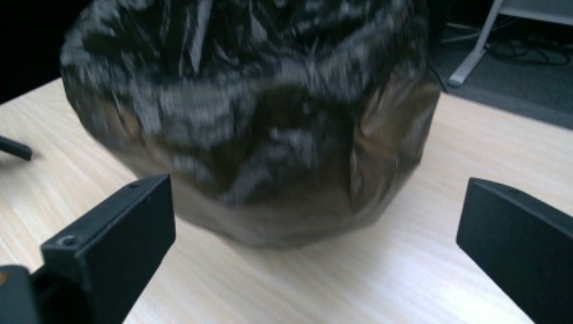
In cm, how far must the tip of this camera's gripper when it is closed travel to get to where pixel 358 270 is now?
19.4

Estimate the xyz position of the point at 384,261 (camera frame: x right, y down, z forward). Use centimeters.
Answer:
(9.3, 9.4, 27.6)

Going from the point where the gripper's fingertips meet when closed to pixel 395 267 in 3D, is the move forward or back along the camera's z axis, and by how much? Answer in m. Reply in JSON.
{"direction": "forward", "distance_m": 0.158}

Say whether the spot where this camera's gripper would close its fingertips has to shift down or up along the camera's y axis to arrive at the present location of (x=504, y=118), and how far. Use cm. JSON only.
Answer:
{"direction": "up", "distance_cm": 6.6}

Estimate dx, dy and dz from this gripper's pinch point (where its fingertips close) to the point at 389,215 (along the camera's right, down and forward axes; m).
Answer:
(0.100, 0.050, 0.196)

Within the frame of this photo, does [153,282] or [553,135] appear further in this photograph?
[553,135]

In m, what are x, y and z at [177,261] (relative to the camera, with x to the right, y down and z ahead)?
(-0.108, 0.099, 0.292)

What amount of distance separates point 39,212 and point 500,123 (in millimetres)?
595

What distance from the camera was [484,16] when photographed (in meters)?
1.757

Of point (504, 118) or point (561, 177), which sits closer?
point (561, 177)

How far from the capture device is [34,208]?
0.358 m

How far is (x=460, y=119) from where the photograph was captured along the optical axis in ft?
1.311

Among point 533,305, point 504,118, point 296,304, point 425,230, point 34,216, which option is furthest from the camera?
point 504,118

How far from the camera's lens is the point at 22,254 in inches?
12.41

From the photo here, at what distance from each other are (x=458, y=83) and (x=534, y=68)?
1.420 feet

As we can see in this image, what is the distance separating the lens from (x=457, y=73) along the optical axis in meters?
1.496

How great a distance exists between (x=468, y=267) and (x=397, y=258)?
61mm

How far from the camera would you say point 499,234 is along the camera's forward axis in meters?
0.076

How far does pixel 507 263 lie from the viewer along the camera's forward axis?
0.075 meters

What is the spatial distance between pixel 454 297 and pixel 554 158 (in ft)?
0.743

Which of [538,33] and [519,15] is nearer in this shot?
[519,15]

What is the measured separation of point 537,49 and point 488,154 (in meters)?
1.825

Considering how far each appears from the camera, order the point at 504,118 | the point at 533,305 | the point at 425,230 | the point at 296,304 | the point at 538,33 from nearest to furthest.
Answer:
1. the point at 533,305
2. the point at 296,304
3. the point at 425,230
4. the point at 504,118
5. the point at 538,33

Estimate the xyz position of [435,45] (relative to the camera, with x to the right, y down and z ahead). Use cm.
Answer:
(83.2, -65.0, 162.3)

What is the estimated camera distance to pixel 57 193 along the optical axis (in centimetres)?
37.1

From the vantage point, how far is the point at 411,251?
0.280 metres

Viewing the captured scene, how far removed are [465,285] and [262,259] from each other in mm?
183
